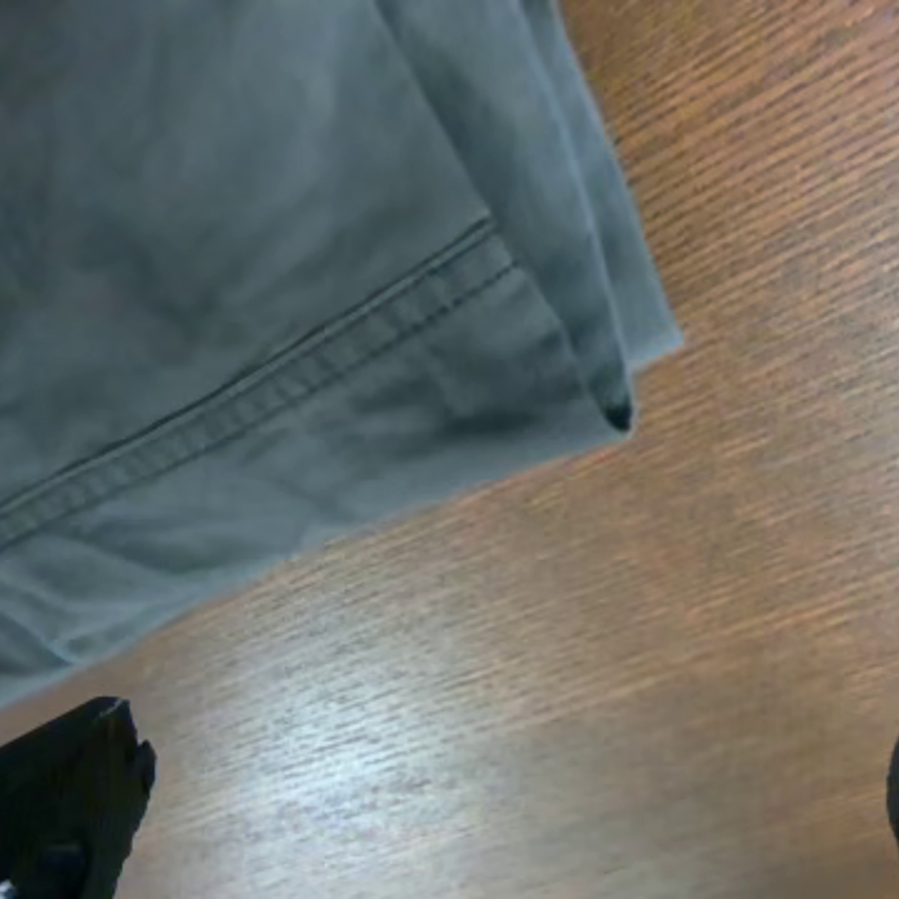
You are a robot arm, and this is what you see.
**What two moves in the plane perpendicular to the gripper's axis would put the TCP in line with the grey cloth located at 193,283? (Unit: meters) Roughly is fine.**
0.06 meters left, then 0.03 meters up.

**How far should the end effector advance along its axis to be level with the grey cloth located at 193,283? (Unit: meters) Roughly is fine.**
Approx. 0.09 meters.

